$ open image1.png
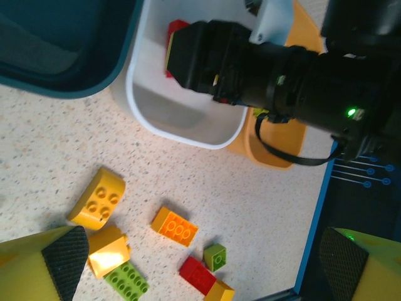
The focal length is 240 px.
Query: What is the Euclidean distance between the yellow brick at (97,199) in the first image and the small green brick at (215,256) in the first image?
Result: I get 22.5 centimeters.
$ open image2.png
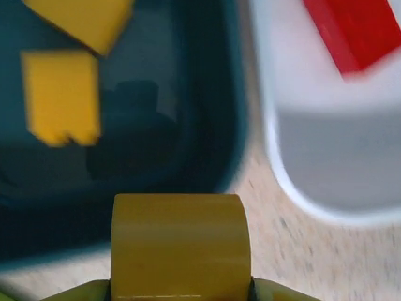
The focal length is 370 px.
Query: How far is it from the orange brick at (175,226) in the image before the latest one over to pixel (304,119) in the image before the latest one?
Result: I'd say 21.5 centimeters.
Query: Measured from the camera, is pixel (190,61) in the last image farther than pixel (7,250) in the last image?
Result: yes
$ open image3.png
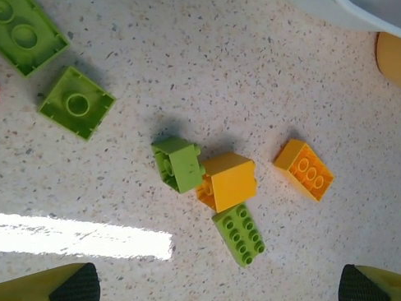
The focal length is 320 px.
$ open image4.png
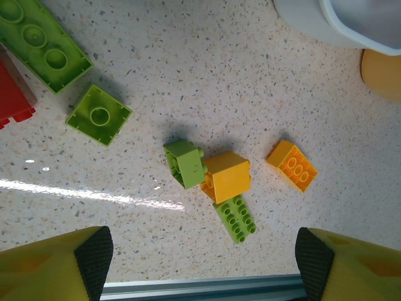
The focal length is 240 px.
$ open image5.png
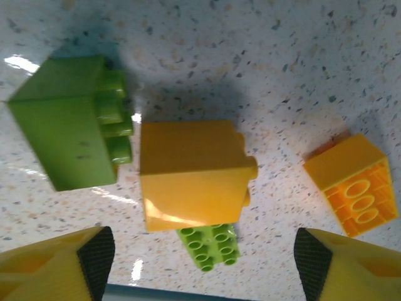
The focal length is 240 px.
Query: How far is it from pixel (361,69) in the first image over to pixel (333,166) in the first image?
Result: My estimate is 66.1 centimeters.
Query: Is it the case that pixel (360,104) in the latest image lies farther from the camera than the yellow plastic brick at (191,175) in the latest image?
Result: yes
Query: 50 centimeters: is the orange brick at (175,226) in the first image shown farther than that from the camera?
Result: no
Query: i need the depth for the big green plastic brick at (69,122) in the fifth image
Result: It's 6.2 centimeters away.
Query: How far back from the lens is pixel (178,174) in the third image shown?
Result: Somewhere near 21.7 centimeters.
